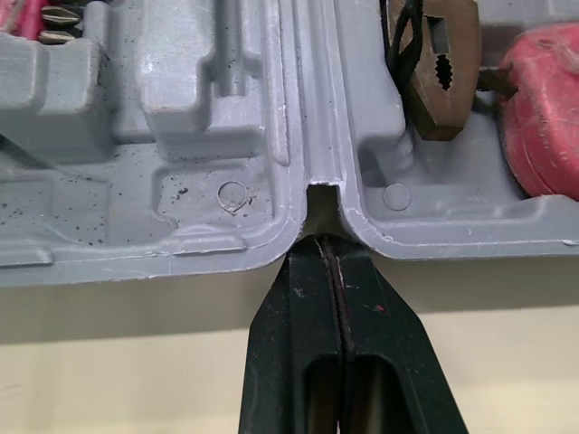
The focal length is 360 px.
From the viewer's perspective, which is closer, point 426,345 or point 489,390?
point 426,345

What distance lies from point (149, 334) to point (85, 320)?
0.058 ft

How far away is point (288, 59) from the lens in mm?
92

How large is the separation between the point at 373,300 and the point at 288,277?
0.02m

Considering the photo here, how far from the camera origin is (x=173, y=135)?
9.5cm

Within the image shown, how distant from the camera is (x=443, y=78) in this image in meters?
0.10

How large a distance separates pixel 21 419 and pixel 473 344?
11.7 centimetres

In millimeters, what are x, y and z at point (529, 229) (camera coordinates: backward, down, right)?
(-84, 2, 57)

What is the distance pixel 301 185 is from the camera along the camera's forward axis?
3.25 inches

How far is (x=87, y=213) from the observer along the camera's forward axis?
0.09 metres

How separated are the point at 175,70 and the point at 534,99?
0.10m

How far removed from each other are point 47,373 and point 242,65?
0.315 ft

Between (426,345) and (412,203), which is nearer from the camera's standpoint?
(426,345)

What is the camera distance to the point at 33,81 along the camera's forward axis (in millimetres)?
89

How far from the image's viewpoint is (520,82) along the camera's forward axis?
3.79 inches

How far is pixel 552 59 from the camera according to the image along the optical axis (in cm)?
9.5

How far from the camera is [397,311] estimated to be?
6.6cm

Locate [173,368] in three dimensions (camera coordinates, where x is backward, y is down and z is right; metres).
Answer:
(-0.091, 0.039, -0.030)

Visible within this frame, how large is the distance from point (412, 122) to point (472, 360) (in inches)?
2.63

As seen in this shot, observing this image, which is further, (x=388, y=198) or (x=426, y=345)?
(x=388, y=198)

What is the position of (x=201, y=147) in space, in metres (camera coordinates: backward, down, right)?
(-0.097, -0.020, -0.024)
